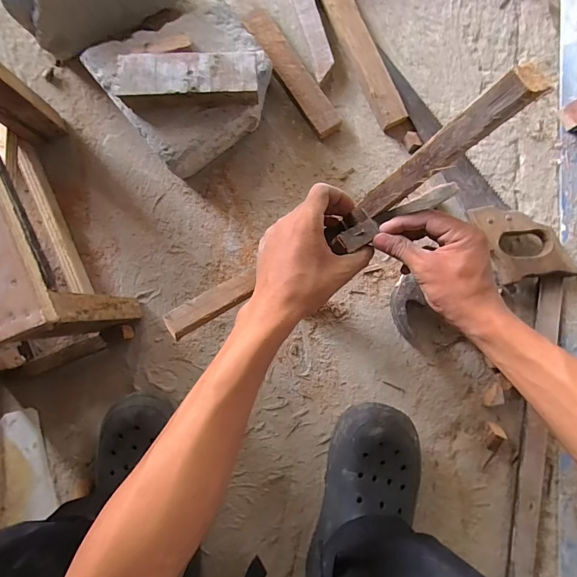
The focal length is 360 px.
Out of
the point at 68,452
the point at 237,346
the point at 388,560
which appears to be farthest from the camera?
the point at 68,452

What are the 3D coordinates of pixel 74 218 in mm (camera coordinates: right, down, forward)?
(-315, -102, 531)

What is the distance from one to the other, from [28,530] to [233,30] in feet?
1.976

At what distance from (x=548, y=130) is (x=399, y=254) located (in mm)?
397

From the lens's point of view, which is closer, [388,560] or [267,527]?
[388,560]

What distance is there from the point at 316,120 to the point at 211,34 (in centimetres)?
17.8

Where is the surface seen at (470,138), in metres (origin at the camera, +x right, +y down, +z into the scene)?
(0.131, -0.108, 0.260)

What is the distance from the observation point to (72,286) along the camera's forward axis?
50.0 cm

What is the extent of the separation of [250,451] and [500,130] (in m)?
0.599

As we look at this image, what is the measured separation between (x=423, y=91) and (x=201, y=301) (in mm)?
462

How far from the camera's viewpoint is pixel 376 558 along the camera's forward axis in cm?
36.9

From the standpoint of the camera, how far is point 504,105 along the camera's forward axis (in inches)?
9.28

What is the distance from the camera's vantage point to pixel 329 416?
514mm

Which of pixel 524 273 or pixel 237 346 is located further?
pixel 524 273

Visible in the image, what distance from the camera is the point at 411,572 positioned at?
0.332 m

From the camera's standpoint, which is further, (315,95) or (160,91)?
(315,95)

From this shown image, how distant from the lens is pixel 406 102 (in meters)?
0.532

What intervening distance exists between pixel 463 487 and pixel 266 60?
65.1cm

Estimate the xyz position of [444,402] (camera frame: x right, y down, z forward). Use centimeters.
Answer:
(22.4, 16.4, 51.9)

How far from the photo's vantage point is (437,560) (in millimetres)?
319

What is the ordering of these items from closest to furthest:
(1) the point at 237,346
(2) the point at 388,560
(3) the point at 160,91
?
(1) the point at 237,346 → (2) the point at 388,560 → (3) the point at 160,91

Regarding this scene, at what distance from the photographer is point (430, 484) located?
0.509m

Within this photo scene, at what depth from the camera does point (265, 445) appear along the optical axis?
1.670ft
